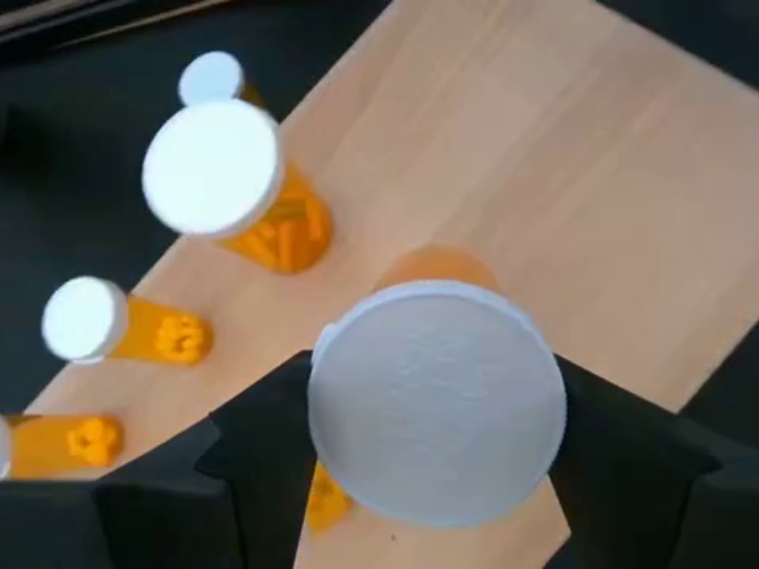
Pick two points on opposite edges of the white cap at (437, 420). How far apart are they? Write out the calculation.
Physical size ≈ 4.3 cm
Edges: (437, 282), (437, 525)
Size in pixels = 525 - 282 = 243 px
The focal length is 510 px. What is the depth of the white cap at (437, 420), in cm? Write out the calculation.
Depth = focal length * physical size / size in pixels = 510 * 4.3 / 243 = 9.0 cm
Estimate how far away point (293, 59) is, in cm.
41.0
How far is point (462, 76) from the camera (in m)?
0.215
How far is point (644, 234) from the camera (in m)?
0.185
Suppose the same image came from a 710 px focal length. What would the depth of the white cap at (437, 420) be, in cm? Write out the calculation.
Depth = focal length * physical size / size in pixels = 710 * 4.3 / 243 = 12.6 cm
